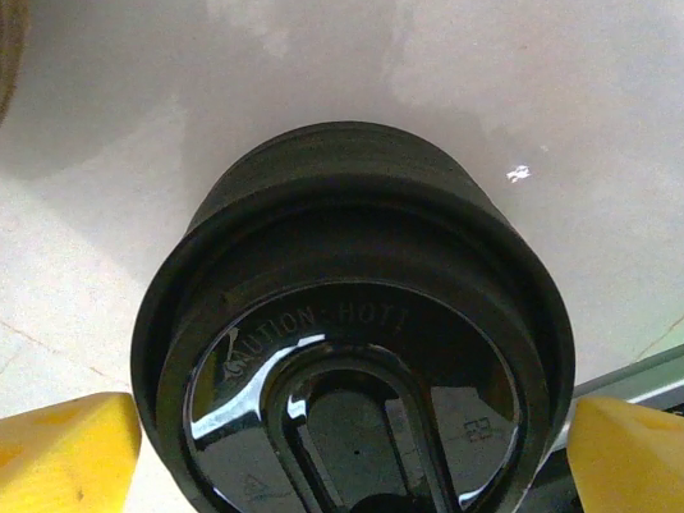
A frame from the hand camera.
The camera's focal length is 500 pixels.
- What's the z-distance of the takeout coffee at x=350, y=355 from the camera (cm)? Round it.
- 9cm.
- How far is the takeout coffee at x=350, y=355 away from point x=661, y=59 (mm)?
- Best guess: 106mm.
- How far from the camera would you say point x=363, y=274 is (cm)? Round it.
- Around 8cm.
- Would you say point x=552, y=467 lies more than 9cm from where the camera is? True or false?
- true
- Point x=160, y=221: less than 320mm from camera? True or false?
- true
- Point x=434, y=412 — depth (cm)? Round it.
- Its depth is about 9cm.
